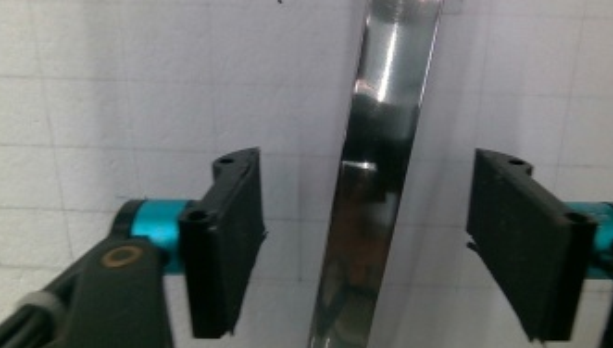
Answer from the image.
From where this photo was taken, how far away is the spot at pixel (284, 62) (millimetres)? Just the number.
107
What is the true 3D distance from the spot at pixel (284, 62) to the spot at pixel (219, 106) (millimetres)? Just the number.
22
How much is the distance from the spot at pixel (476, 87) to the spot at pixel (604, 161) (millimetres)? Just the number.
42
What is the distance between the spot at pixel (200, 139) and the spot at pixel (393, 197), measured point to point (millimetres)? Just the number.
56
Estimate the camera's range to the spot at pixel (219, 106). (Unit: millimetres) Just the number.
112
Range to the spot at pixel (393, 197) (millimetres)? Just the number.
98
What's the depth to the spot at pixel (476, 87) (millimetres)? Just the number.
104
